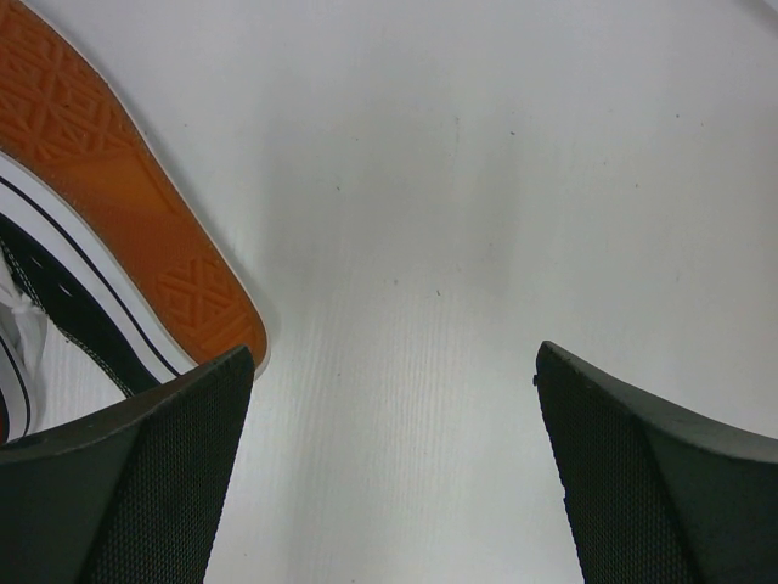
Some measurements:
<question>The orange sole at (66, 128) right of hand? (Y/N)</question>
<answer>N.</answer>
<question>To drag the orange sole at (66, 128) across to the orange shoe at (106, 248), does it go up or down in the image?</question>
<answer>down</answer>
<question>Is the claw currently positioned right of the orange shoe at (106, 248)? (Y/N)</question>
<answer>Y.</answer>
